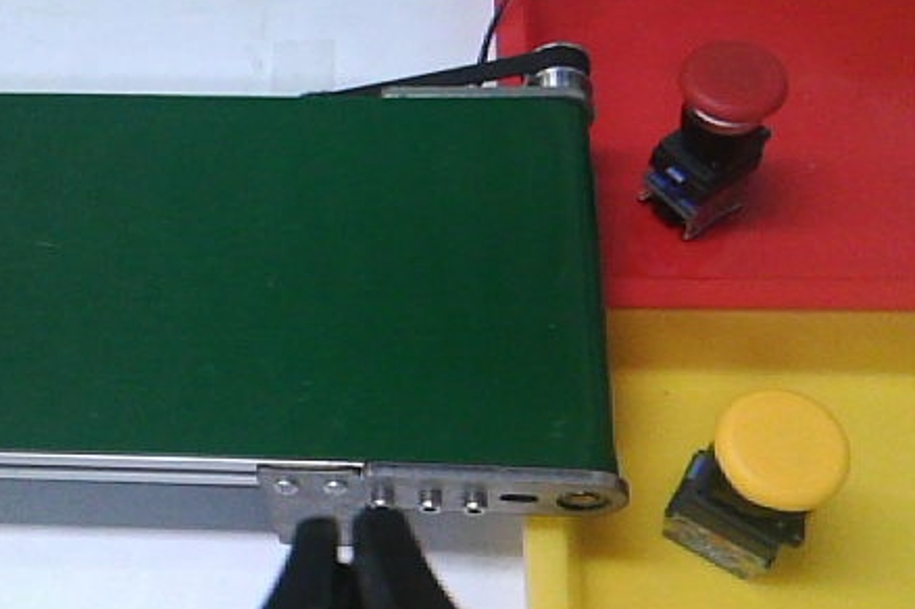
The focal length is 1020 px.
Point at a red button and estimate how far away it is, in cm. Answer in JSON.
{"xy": [734, 80], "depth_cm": 37.2}
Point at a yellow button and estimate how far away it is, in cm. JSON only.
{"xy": [780, 449], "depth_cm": 30.2}
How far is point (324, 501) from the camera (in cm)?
33.3
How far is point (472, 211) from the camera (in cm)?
36.1
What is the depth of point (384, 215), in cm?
36.3
